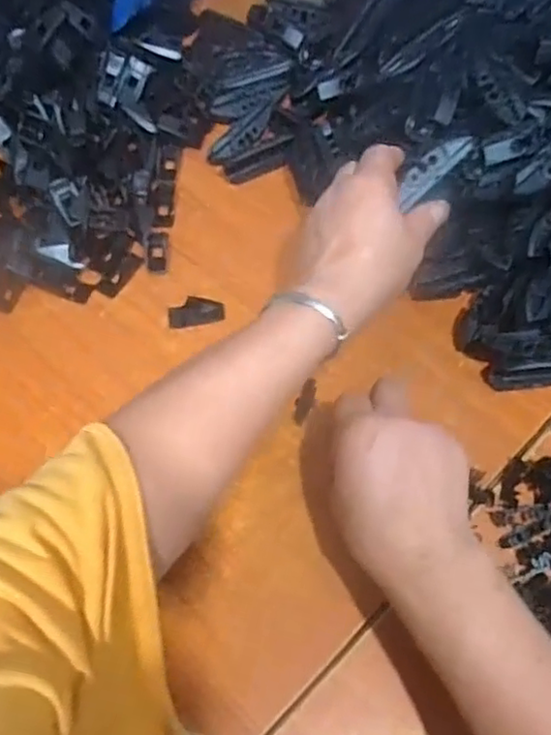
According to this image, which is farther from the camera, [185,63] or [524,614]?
[185,63]

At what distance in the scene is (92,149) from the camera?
54.8cm

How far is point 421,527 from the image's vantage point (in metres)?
0.329

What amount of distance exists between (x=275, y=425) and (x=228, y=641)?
14.6cm

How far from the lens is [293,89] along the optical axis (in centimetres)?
58.9

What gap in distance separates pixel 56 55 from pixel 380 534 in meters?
0.466

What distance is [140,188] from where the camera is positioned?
0.545m

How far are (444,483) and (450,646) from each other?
86 millimetres

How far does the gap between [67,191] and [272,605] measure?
13.94 inches

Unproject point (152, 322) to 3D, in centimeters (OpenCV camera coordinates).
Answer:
(-9.3, -3.2, 49.1)

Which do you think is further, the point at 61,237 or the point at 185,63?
the point at 185,63

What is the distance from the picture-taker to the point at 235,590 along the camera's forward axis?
15.15 inches

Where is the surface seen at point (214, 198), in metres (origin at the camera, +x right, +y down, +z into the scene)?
(-0.051, -0.138, 0.553)

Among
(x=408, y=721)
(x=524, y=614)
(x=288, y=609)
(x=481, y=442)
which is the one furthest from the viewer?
(x=481, y=442)

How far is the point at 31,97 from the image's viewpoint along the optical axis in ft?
1.803

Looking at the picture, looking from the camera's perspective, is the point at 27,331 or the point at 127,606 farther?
the point at 27,331

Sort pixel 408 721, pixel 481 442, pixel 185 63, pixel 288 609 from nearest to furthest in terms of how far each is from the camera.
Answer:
1. pixel 408 721
2. pixel 288 609
3. pixel 481 442
4. pixel 185 63

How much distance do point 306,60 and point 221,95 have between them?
8.0cm

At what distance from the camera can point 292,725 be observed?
343 mm

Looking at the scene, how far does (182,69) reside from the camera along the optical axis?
0.612 m

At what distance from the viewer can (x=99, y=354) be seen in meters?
0.477

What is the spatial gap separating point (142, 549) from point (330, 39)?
496 mm

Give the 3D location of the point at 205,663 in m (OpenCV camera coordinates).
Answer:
(-0.041, 0.173, 0.359)
